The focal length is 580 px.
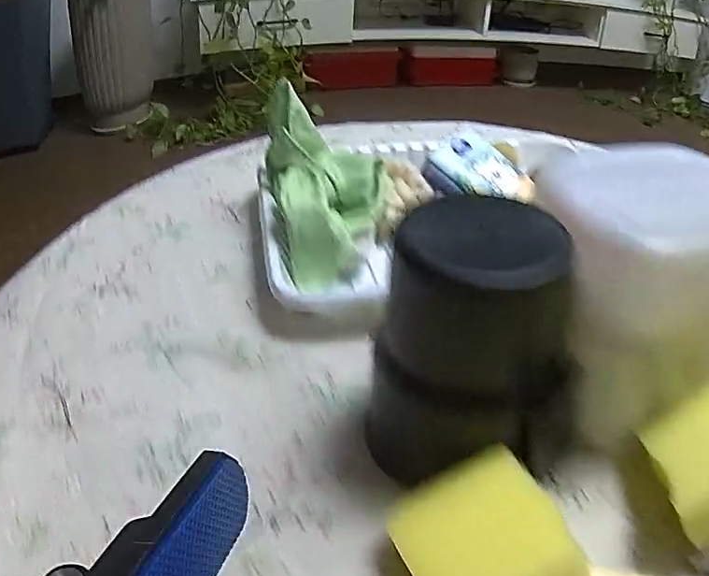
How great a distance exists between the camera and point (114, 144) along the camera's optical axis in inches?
67.64

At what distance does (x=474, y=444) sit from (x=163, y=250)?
0.904 ft

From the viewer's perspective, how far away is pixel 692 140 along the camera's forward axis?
1.815 meters

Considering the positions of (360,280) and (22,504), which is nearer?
(22,504)

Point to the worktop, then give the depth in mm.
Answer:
(131,353), 319 mm

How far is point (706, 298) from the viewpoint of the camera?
0.667ft

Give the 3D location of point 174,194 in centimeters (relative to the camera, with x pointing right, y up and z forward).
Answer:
(-15.4, 7.7, 46.7)

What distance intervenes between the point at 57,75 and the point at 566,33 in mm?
1976

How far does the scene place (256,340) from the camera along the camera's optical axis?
1.071ft

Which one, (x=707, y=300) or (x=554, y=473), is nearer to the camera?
(x=707, y=300)

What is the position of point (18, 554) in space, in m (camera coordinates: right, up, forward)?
(-0.163, -0.117, 0.213)

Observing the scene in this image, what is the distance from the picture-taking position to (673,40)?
194.8 centimetres

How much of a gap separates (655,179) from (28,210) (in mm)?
1605

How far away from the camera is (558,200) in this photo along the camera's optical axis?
22.3 cm

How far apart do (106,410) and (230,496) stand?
0.683 feet

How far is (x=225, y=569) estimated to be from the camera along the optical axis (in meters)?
0.217

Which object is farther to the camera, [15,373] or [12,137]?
[12,137]

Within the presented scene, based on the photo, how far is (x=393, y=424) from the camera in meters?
0.235
